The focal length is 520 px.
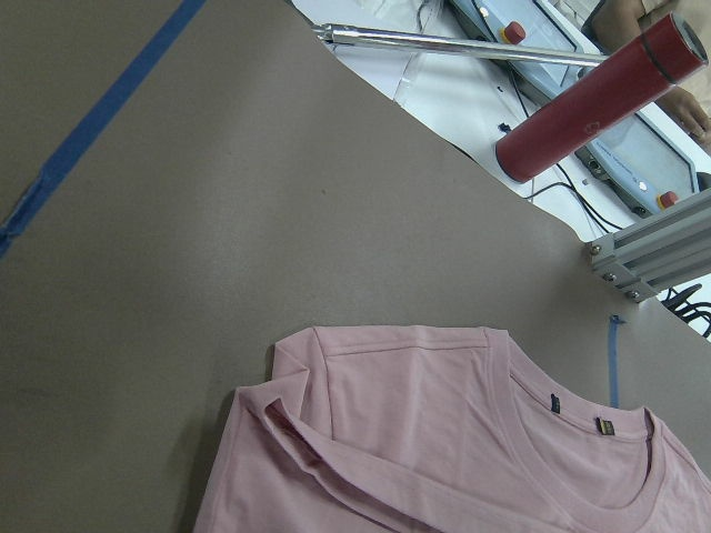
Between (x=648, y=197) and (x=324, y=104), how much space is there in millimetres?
625

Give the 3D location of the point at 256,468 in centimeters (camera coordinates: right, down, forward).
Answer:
(-4.4, 8.8, 22.8)

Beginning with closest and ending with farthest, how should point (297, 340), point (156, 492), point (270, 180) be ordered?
point (156, 492), point (297, 340), point (270, 180)

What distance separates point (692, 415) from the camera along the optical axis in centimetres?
45.3

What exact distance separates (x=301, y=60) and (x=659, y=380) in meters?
0.393

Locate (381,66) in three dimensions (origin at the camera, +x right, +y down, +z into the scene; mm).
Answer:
(28, -222, 564)

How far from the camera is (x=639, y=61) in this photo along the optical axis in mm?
499

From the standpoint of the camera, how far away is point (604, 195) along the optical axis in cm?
76.2

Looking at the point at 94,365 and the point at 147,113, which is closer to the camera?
the point at 94,365

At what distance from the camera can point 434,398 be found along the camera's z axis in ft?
0.986

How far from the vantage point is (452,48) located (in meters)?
0.602

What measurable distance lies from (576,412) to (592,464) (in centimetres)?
3.5

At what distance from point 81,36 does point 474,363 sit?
0.953 ft

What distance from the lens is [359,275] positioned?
0.306 meters

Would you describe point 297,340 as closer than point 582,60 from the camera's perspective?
Yes

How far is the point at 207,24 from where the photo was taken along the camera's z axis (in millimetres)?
319

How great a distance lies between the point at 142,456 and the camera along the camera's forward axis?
20.7 centimetres

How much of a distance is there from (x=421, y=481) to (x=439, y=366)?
68 millimetres

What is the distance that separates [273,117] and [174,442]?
197mm

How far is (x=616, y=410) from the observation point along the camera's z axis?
15.43 inches

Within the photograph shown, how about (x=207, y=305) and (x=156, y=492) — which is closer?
(x=156, y=492)

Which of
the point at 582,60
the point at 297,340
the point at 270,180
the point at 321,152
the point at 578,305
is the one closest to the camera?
the point at 297,340

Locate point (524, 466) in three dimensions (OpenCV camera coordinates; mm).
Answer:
(104, 121, 317)
